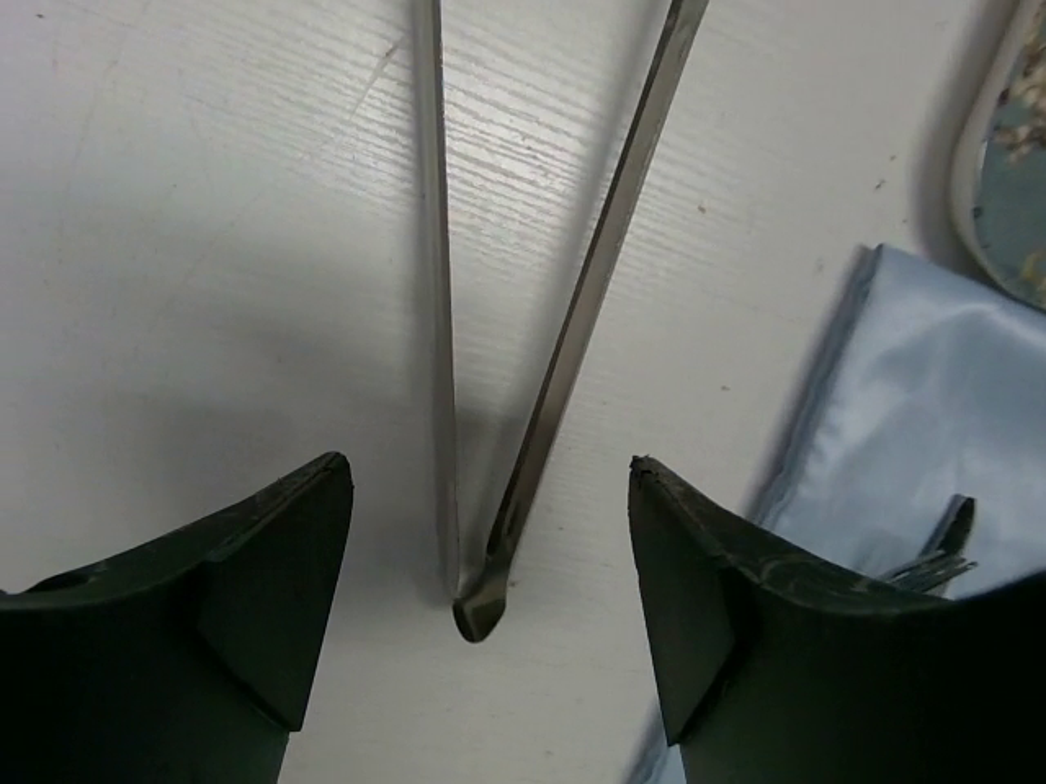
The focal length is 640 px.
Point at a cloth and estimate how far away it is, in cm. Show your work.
Location: (924, 404)
Edges: (888, 569), (999, 294)
Size in the image = √((999 - 888)² + (569 - 294)²) = 297 px
Actual size ≈ 11.1 cm
Distance = focal length × actual size / size in the image = 640 × 11.1 / 297 = 23.9 cm
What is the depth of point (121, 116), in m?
0.163
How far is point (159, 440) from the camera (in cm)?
18.5
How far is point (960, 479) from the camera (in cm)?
25.1
